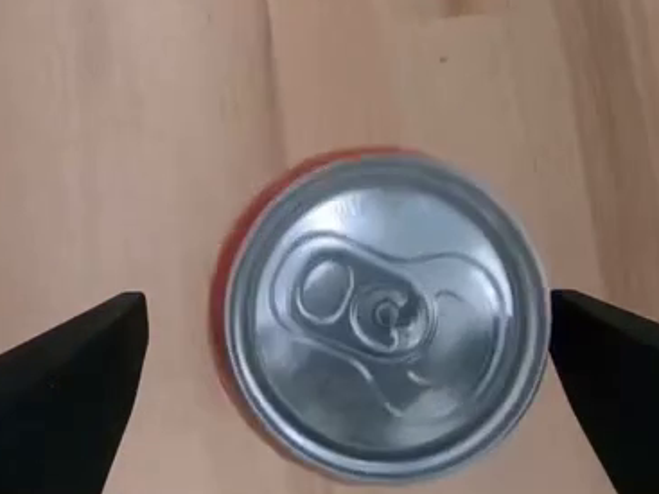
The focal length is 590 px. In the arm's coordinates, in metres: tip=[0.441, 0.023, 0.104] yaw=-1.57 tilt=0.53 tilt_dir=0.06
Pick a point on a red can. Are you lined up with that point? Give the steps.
Red can: pixel (385, 317)
Going straight down, the gripper lands at: (354, 310)
Gap right in the picture ≈ 0.004 m
Gap up in the picture ≈ -0.001 m
Picture right, in the arm's axes = (cos(yaw), sin(yaw)) = (cos(-1.57), sin(-1.57)) = (0.001, -1.000)
Picture up, in the arm's axes = (-sin(yaw), cos(yaw)) = (1.000, 0.001)
Move = gap right · picture right + gap up · picture up = 0.004 · (0.001, -1.000) + (-0.001) · (1.000, 0.001) = (-0.001, -0.004) m
Goal = tip + move = (0.441, 0.023) + (-0.001, -0.004) = (0.440, 0.019) m
Distance to move = √((-0.001)² + (-0.004)²) = 0.004 m
Lined up (within 0.02 m)? 0.004 < 0.02, so yes
